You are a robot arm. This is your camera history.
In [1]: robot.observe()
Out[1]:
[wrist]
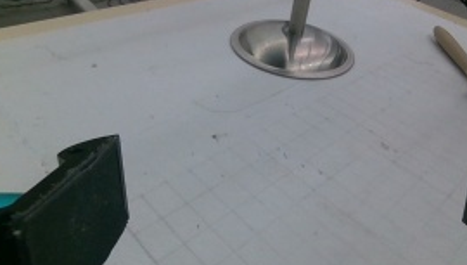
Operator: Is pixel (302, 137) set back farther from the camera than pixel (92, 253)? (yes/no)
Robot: Yes
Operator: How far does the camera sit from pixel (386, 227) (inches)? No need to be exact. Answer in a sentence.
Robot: It's roughly 10 inches from the lens.
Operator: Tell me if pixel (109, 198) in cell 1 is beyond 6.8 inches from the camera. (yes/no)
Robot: No
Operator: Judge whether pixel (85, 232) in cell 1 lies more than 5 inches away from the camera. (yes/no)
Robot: No
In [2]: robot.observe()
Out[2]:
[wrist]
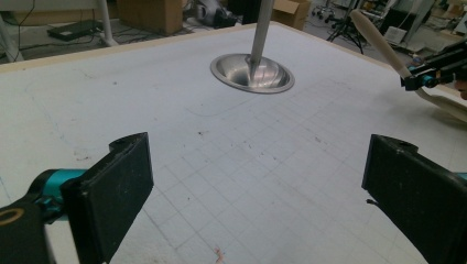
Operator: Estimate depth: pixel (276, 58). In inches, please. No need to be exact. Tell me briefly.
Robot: 20 inches from the camera.
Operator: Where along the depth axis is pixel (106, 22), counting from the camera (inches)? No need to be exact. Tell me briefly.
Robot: About 68 inches.
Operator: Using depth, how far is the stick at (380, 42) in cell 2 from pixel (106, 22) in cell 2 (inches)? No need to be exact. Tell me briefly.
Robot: Looks like 75 inches.
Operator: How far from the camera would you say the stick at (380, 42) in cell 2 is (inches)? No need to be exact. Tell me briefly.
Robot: Somewhere near 14 inches.
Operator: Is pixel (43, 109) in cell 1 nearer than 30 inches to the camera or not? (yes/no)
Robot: Yes
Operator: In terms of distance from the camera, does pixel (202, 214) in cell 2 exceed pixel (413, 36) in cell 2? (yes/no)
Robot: No
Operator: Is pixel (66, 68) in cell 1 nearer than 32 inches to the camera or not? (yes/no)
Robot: Yes
